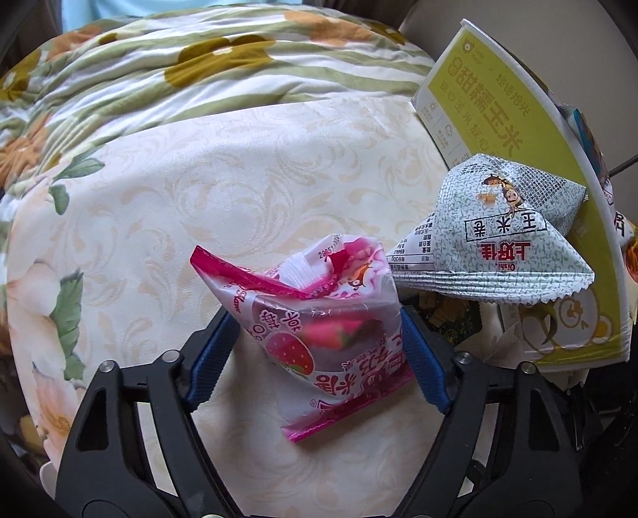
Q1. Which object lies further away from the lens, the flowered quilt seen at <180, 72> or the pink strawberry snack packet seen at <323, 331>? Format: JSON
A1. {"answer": "flowered quilt"}

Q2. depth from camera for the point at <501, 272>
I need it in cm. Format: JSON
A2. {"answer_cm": 8}

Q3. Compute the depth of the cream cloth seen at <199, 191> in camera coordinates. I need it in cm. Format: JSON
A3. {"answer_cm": 15}

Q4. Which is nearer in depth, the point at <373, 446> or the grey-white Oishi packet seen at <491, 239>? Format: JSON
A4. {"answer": "grey-white Oishi packet seen at <491, 239>"}

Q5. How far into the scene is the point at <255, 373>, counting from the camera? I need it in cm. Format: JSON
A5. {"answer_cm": 12}

